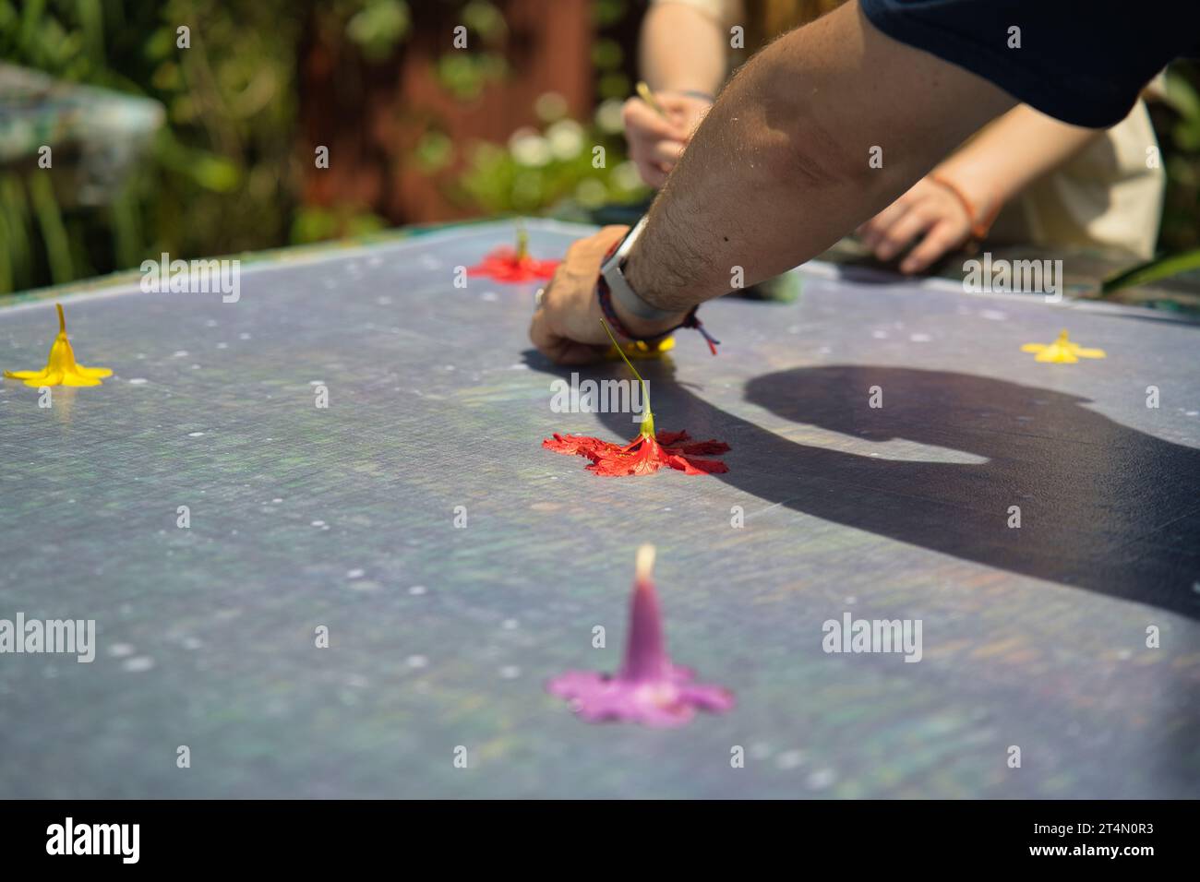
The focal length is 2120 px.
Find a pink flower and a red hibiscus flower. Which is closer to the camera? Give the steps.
Pink flower: pixel (642, 673), depth: about 93.9 cm
Red hibiscus flower: pixel (642, 444), depth: about 119.2 cm
Compare the depths: 93.9 < 119.2
Closer to the camera: pink flower
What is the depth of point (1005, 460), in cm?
121.5
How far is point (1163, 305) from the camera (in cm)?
159.8
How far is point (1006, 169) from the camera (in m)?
1.749
